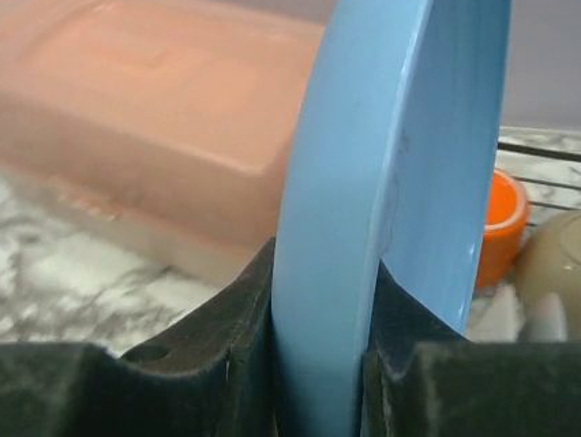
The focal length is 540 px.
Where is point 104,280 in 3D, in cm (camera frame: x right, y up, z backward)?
(-19.7, -6.5, -59.8)

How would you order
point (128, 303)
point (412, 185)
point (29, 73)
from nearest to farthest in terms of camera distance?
point (412, 185), point (29, 73), point (128, 303)

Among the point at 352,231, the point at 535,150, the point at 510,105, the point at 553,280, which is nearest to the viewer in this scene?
the point at 352,231

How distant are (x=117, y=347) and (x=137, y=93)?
0.25m

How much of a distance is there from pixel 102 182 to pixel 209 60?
0.470 feet

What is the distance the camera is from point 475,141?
0.738 ft

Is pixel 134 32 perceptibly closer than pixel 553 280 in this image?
No

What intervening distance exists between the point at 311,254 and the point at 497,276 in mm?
448

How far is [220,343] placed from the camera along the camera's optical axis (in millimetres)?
82

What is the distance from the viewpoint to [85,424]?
34 mm

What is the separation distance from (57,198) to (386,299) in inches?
19.95

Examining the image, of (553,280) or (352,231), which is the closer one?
(352,231)

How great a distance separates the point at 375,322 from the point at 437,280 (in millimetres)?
144

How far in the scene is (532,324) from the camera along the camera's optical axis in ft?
0.99

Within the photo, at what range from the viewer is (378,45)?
0.278 ft

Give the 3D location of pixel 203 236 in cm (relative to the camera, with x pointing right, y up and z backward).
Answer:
(-7.2, -1.5, -46.6)

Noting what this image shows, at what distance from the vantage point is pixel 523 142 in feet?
2.08

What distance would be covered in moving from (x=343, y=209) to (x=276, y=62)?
0.39m

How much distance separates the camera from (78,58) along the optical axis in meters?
0.49

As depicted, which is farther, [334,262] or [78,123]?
[78,123]

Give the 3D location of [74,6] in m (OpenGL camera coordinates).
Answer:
(-0.215, 0.212, -0.540)

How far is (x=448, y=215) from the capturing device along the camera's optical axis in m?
0.22

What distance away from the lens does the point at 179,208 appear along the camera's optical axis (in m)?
0.46
